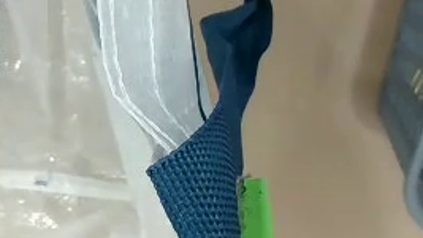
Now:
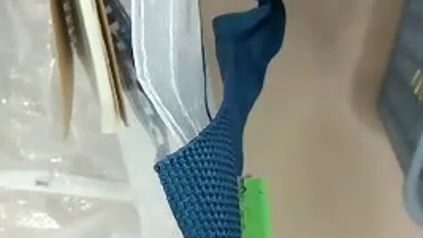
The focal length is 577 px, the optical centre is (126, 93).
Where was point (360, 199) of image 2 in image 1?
[360, 198]
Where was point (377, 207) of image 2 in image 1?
[378, 206]
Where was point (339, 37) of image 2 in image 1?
[339, 37]
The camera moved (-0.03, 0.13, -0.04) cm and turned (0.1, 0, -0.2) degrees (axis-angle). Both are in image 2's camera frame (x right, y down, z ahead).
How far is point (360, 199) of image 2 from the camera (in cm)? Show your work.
In image 1: (360, 198)
Lens distortion: too large to triangulate
Depth ≈ 34.7 cm
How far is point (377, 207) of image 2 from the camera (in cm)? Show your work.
In image 1: (378, 206)
Lens distortion: too large to triangulate
Depth ≈ 34.5 cm
